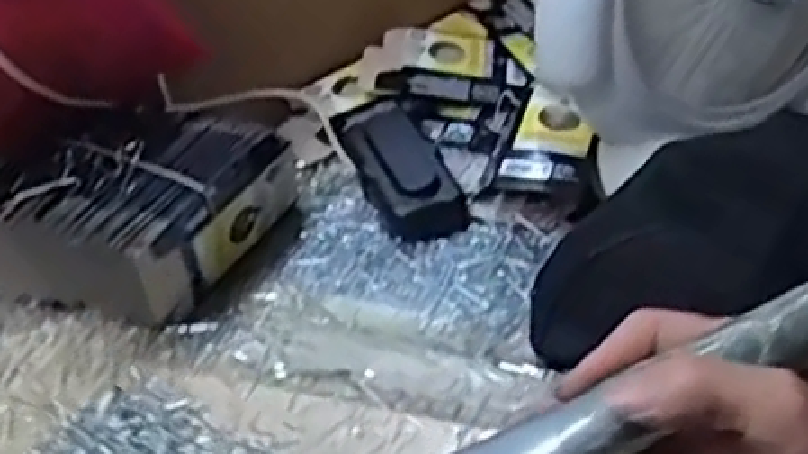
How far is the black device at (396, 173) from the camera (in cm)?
65.1
